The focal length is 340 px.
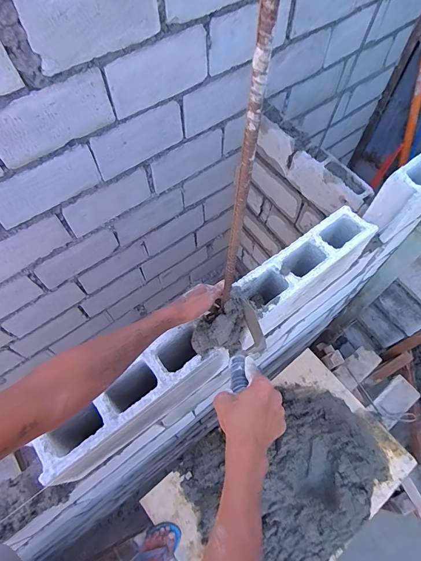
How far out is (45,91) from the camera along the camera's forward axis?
1.005 meters

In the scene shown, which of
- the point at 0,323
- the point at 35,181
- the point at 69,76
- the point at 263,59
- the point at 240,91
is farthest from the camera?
the point at 0,323

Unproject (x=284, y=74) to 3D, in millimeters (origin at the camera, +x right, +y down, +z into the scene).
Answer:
(352, -974, 1589)

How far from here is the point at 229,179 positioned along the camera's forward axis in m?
1.890

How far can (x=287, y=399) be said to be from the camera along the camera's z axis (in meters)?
1.234

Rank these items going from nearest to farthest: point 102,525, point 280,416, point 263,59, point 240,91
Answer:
point 263,59 < point 280,416 < point 240,91 < point 102,525

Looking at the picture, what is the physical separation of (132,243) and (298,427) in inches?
47.03

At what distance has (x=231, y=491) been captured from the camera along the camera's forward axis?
349 millimetres

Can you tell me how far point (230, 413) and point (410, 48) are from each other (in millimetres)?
2635

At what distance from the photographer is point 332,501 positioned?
1020 mm

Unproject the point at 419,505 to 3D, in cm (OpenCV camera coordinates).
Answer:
(72.0, 77.6, 115.5)

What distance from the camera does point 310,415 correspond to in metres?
1.184

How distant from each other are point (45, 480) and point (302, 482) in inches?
32.91

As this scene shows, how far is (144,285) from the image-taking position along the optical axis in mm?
2171

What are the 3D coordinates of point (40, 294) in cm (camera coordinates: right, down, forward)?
(-83.6, 6.7, 164.7)

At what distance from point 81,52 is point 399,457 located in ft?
5.479

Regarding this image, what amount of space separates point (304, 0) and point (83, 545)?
288.1 centimetres

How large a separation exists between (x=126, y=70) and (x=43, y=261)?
86.3 cm

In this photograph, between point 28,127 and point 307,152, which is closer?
point 28,127

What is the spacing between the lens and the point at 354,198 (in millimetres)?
1403

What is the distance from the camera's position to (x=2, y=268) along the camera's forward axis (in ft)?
4.595

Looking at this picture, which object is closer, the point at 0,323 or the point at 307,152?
the point at 307,152

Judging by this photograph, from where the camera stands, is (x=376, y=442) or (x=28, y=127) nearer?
(x=28, y=127)
